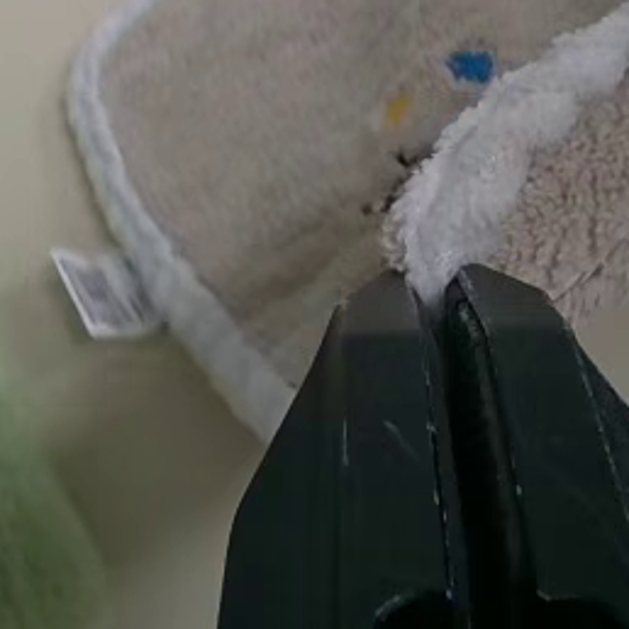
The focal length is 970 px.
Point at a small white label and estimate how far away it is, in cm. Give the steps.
Location: (106, 291)
Endpoints: (77, 303), (136, 274)
Apparent size = sqrt((136 - 77)^2 + (303 - 274)^2) = 66 px
True size: about 1.3 cm
Distance = focal length * true size / apparent size = 970 * 1.3 / 66 = 19.1 cm
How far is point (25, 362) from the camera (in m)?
0.20
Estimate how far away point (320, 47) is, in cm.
22.3
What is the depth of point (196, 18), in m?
0.24
